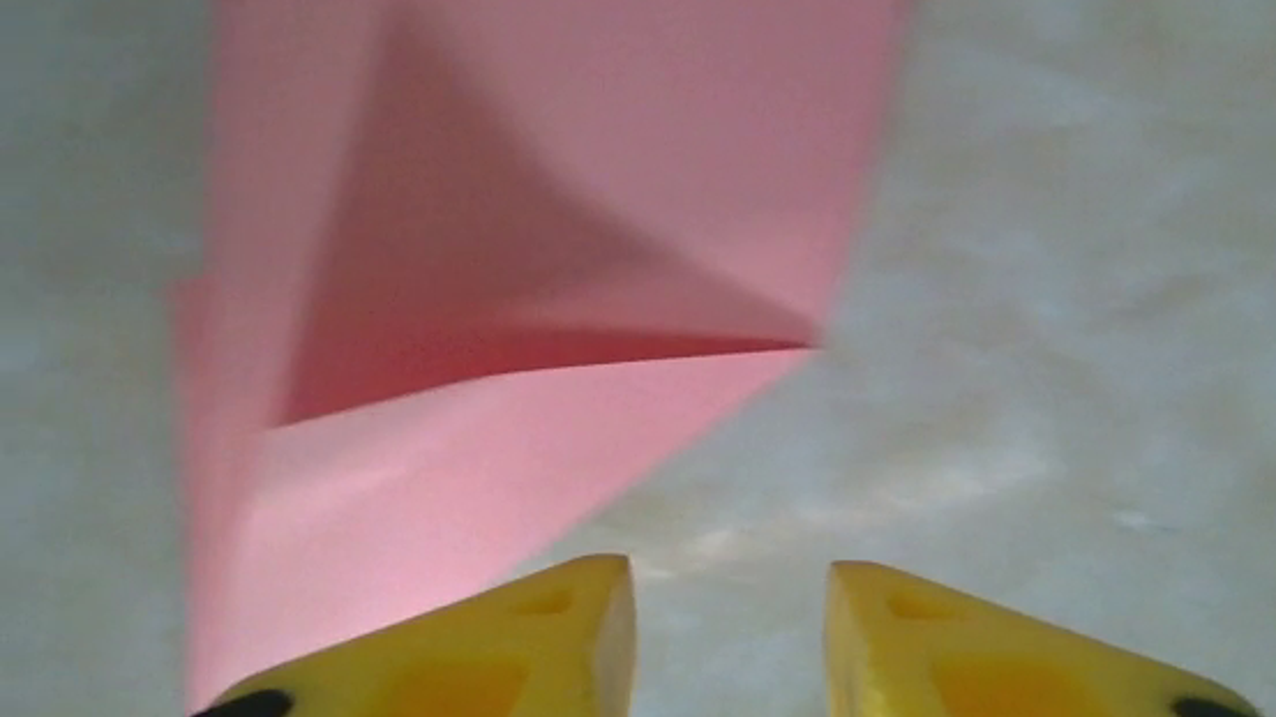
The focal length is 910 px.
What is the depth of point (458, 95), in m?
0.145
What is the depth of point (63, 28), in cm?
13.3
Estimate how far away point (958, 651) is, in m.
0.071
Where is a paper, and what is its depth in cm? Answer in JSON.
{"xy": [578, 61], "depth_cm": 14.8}
